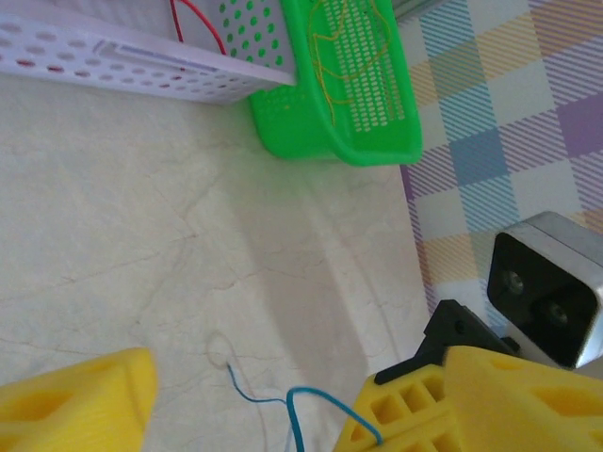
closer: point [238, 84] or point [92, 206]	Point [92, 206].
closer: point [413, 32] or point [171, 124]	Point [171, 124].
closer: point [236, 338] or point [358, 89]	Point [236, 338].
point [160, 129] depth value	29 centimeters.
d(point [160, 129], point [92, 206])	9 centimeters.
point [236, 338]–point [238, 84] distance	21 centimeters.
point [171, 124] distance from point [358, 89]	31 centimeters.
